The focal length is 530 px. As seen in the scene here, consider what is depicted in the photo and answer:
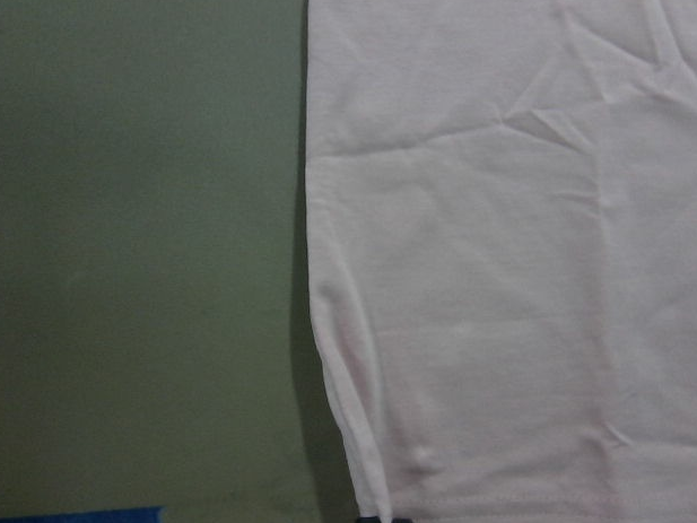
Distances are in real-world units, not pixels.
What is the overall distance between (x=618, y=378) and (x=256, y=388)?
0.401ft

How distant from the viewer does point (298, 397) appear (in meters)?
0.170

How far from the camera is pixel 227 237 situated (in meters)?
0.172

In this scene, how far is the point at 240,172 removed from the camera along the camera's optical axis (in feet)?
0.573

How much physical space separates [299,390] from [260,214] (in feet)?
0.194

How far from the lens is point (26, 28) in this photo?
173 mm

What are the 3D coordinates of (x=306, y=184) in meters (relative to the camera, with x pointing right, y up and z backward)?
(-0.014, 0.026, -0.176)

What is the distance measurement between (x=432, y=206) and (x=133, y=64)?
0.361ft

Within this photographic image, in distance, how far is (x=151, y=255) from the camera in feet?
0.557

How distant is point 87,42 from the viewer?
0.174 m

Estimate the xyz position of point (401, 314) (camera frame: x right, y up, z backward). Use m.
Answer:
(0.018, -0.018, -0.175)

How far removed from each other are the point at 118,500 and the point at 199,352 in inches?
2.02

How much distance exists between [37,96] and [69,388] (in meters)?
0.095

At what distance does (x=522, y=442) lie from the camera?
17.4 cm

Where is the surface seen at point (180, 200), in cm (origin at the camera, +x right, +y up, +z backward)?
(-5.5, 2.0, -17.2)

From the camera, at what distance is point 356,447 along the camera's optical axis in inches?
6.44

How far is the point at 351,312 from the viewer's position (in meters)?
0.173

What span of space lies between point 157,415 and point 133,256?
0.167 feet
